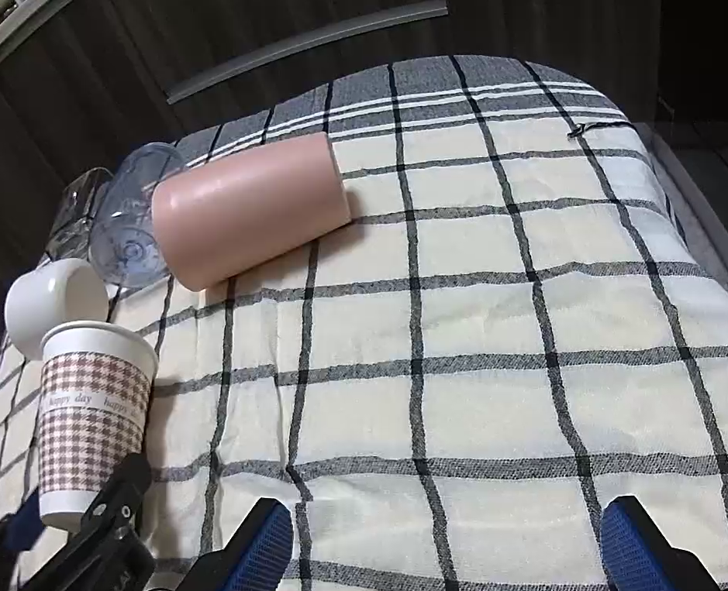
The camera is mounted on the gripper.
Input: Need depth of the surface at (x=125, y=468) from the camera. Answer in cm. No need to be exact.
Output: About 19 cm.
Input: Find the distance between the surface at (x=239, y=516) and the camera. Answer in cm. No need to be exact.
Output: About 19 cm.
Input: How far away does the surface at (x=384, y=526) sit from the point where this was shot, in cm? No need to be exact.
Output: About 17 cm.
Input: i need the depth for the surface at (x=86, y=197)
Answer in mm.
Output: About 344 mm.
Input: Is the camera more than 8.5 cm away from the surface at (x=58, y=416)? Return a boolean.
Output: True
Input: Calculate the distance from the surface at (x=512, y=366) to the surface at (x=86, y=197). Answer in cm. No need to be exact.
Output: About 35 cm.
